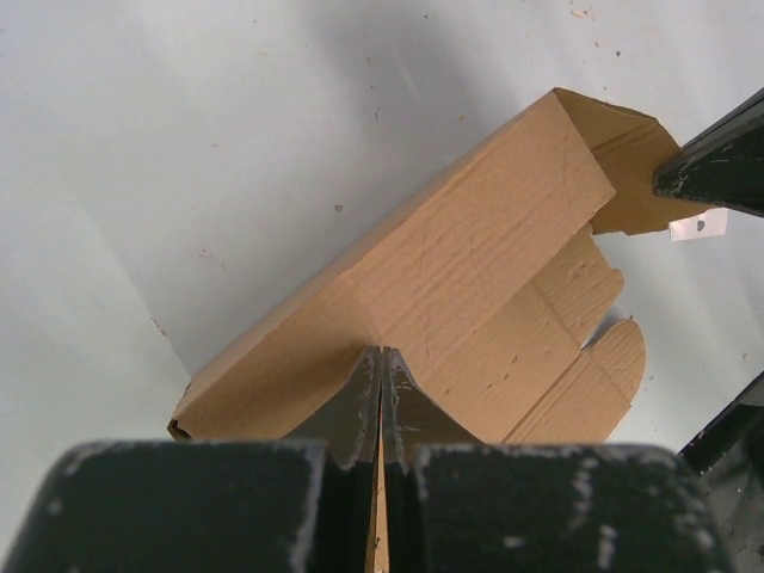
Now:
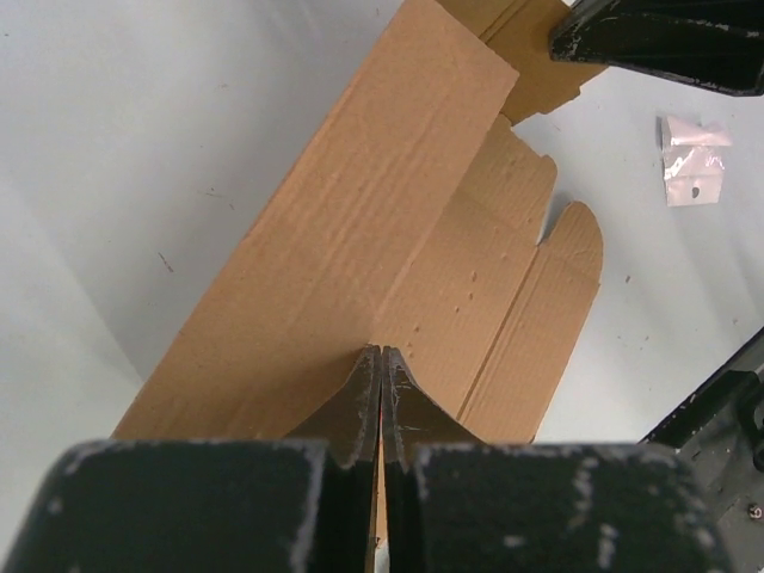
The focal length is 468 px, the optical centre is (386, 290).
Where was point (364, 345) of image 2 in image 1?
on the gripper
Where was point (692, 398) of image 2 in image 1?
[701, 434]
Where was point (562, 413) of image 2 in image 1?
hidden
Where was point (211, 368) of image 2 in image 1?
hidden
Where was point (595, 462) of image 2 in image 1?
on the gripper
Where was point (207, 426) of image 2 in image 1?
hidden
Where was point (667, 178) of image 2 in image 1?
hidden
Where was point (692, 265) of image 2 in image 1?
[699, 297]
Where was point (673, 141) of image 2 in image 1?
hidden
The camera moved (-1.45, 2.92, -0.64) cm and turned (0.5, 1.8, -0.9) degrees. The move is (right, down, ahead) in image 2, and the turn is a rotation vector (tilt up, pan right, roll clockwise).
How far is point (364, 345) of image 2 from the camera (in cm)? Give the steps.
Same point in image 1: it moves with the camera, so can't triangulate
Depth by eye ≈ 14.6 cm
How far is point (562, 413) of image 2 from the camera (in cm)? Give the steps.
Same point in image 1: hidden, so can't triangulate
Depth by eye ≈ 28.8 cm
